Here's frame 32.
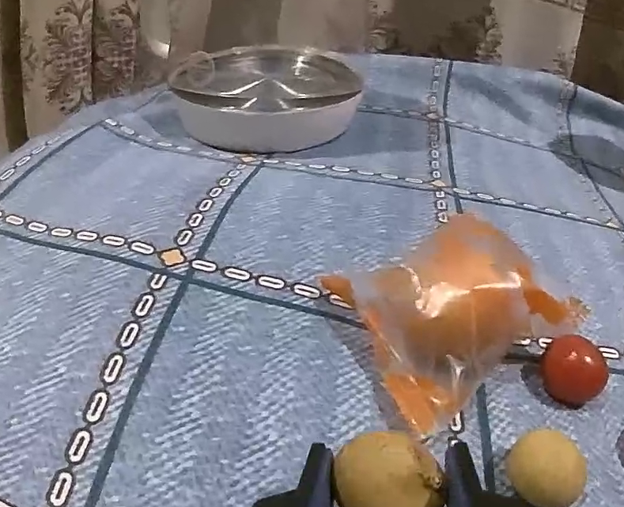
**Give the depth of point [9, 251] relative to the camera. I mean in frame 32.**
205 millimetres

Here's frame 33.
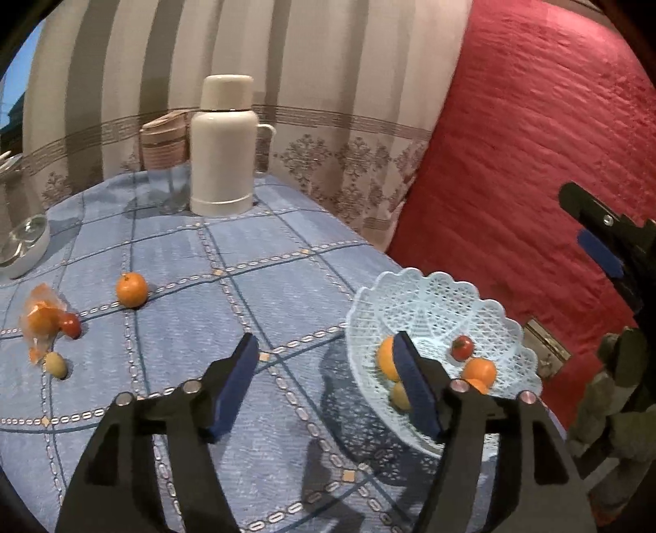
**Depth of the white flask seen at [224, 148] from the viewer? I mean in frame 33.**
343 millimetres

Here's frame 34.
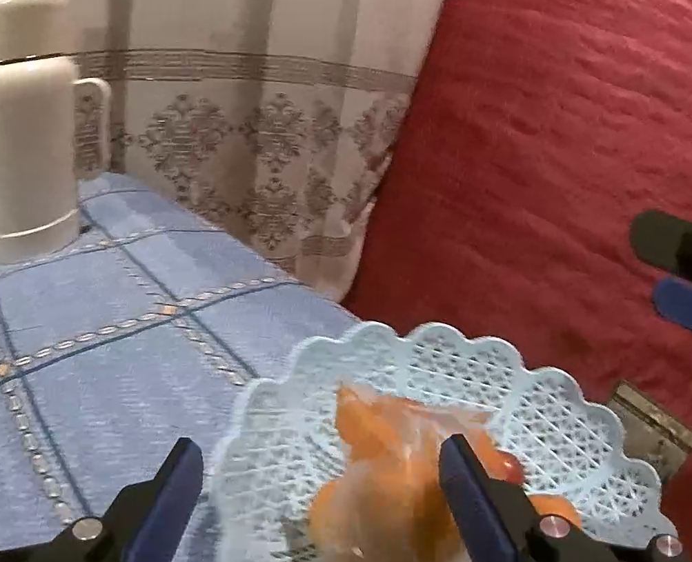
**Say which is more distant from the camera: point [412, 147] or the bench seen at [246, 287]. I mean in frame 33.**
Point [412, 147]

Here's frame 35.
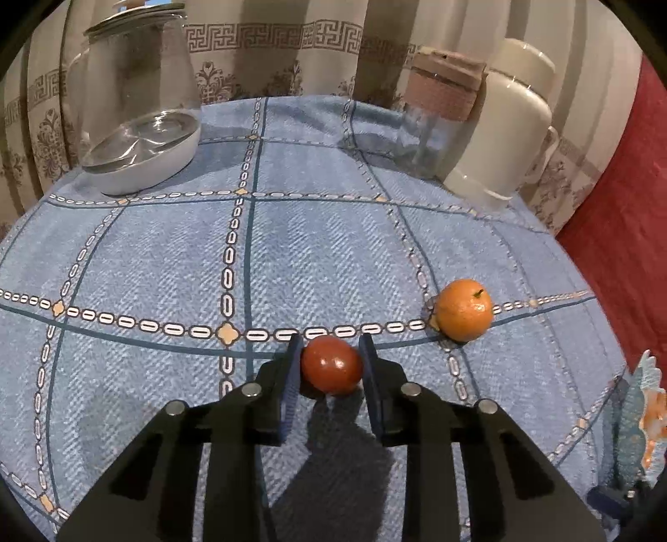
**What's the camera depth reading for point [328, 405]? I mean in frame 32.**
164 millimetres

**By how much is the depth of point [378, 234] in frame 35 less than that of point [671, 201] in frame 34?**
491 millimetres

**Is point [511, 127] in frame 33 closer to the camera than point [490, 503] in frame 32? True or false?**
False

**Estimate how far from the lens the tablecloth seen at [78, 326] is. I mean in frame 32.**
179 millimetres

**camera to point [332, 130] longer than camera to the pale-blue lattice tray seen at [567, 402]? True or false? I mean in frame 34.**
True

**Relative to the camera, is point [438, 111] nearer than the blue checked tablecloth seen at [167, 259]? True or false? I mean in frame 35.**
False

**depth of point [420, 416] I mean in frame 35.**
65 millimetres

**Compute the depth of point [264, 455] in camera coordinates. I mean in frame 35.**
91 millimetres

